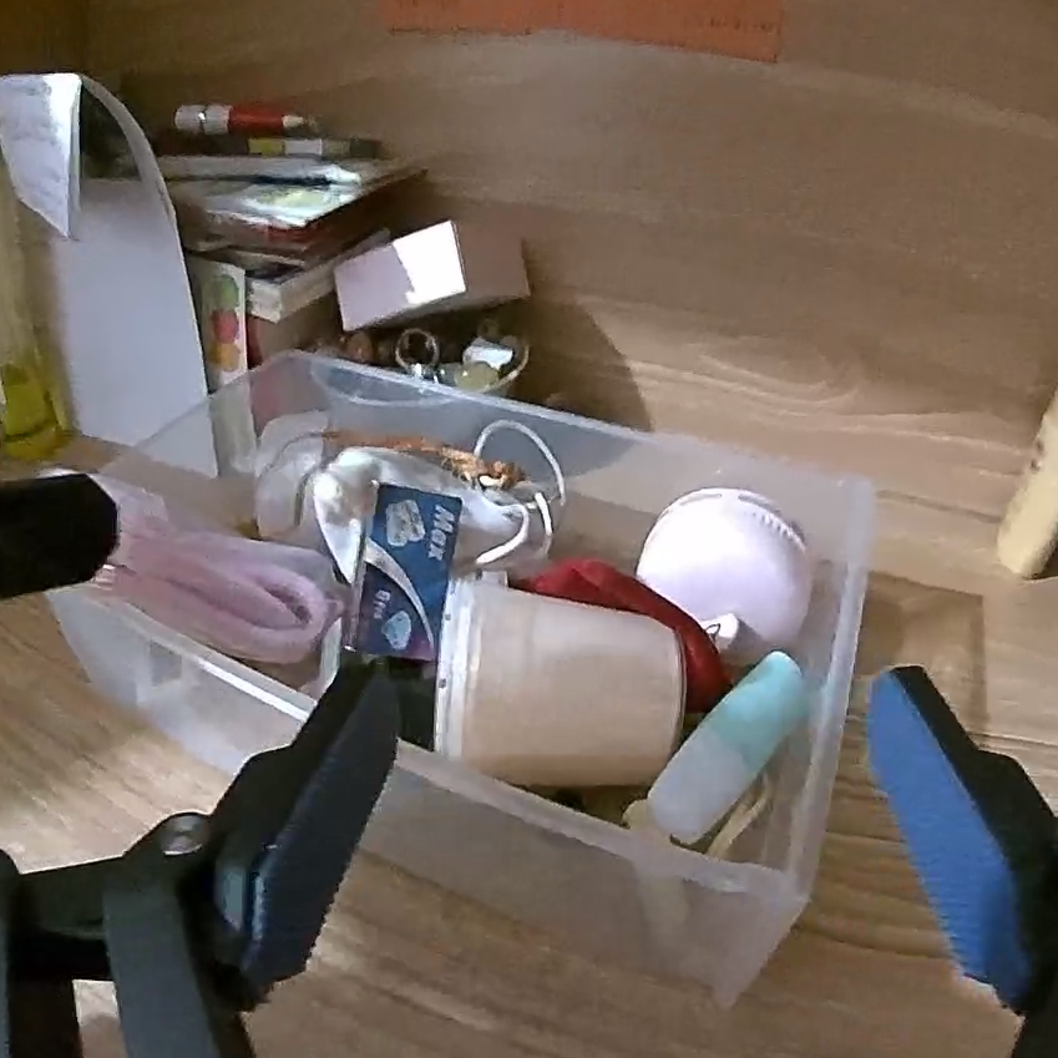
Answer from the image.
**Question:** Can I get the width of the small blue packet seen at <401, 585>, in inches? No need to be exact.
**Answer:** 1 inch

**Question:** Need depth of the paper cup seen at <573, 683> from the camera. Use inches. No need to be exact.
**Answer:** 8 inches

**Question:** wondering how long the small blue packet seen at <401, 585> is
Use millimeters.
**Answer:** 48 millimeters

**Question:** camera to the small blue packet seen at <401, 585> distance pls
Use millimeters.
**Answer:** 206 millimeters

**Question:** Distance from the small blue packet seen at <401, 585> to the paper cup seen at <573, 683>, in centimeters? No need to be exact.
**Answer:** 5 centimeters

